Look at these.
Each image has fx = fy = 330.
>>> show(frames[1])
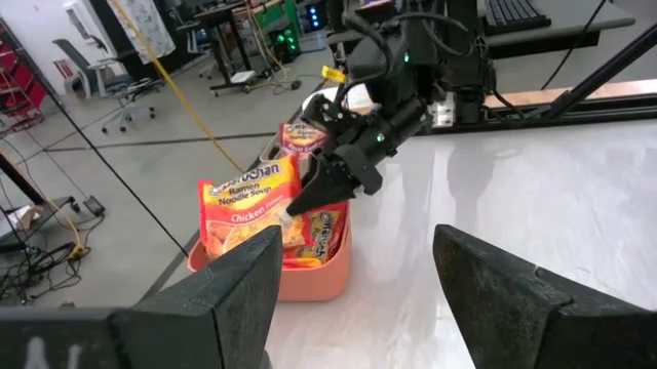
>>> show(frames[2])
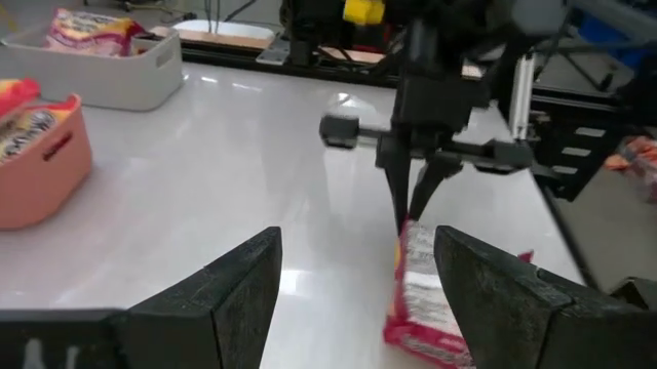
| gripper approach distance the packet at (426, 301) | 0.10 m. |
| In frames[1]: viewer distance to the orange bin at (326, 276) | 0.38 m. |
